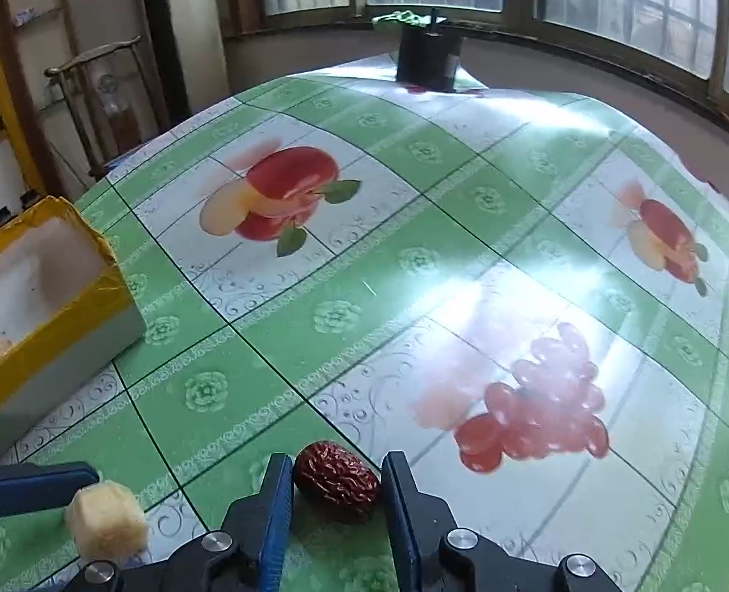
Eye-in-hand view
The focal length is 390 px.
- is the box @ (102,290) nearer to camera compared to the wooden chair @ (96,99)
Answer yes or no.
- yes
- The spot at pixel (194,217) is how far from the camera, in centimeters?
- 22.8 centimeters
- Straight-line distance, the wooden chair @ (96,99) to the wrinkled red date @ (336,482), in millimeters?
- 1773 millimeters
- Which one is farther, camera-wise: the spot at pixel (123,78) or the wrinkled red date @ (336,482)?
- the spot at pixel (123,78)
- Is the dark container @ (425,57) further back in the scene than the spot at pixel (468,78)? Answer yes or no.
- no
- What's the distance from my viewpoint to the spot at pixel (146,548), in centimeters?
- 9.7 centimeters
